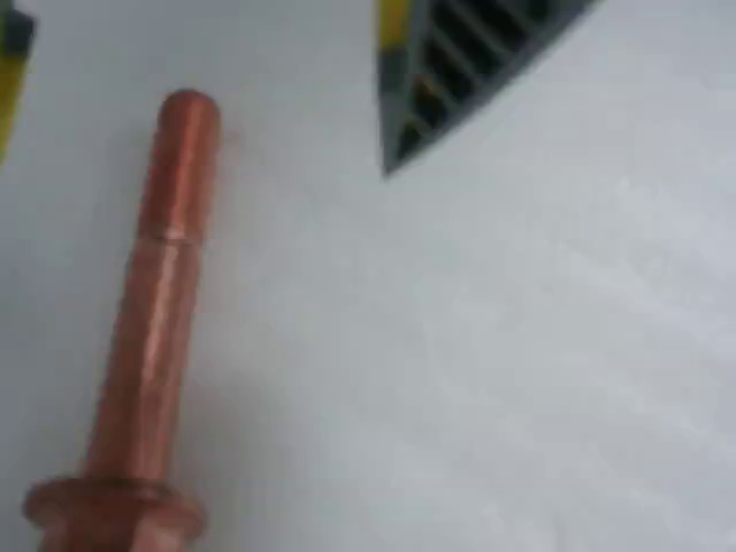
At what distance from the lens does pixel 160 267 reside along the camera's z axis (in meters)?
0.145

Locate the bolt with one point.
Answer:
[155,334]

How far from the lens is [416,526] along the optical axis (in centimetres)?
20.1
